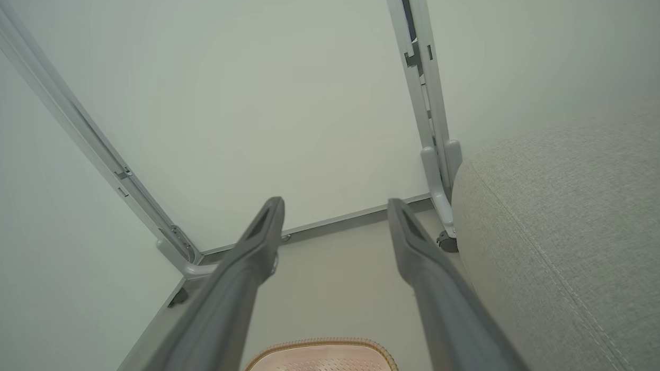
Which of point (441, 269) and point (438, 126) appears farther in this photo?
point (438, 126)

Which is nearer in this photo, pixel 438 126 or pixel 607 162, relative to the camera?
pixel 607 162

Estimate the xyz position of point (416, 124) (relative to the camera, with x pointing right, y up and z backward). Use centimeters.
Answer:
(24.5, 17.3, -73.8)

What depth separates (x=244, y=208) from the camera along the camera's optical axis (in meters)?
0.938

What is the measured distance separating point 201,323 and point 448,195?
2.803ft

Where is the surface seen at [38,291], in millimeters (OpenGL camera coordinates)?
(-691, -253, -567)

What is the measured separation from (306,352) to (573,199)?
48.2cm

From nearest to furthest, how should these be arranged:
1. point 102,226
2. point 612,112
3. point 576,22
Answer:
point 612,112, point 576,22, point 102,226

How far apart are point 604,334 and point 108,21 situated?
43.10 inches

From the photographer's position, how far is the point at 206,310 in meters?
0.064

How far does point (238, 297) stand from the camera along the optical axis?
70 millimetres

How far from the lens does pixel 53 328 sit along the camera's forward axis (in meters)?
0.575

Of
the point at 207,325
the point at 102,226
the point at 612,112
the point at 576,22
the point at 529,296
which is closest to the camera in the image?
the point at 207,325

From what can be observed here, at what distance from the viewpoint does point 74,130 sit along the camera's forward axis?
2.378 ft

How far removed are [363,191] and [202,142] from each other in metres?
0.545

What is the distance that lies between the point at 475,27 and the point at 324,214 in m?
0.681

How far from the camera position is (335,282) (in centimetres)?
77.6

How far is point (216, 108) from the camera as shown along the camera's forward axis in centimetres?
76.3

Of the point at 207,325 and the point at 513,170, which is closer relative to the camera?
the point at 207,325

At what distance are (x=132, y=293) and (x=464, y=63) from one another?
3.775 ft

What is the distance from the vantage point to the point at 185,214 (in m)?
0.978

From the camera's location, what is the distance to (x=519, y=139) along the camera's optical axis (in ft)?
1.378

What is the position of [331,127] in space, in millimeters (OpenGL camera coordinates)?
(6, 172, -763)
